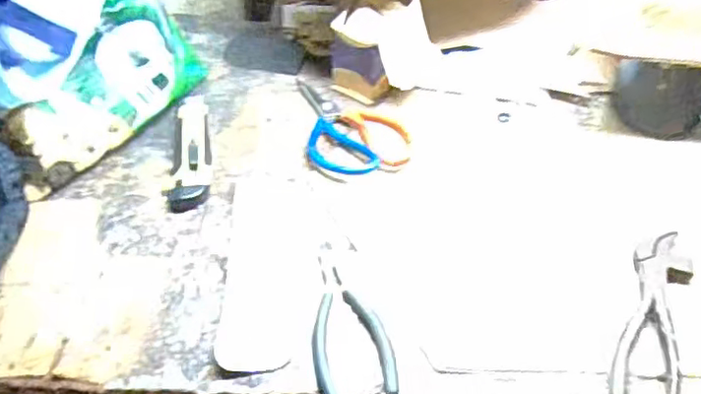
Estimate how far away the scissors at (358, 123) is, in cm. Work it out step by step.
Opposite edges: (298, 89), (411, 138)
True size parallel to the image plane ≈ 13.0 cm
Apparent size = √((411 - 298)² + (138 - 89)²) = 123 px
Focal length ≈ 610 px
Distance from the camera = focal length · true size / apparent size = 610 · 13.0 / 123 = 64.5 cm
